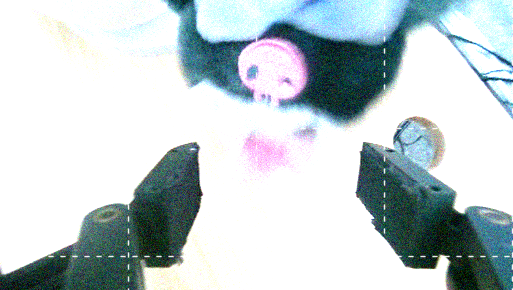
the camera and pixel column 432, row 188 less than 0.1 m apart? Yes
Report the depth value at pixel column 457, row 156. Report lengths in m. 0.227 m
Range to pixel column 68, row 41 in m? 0.217 m
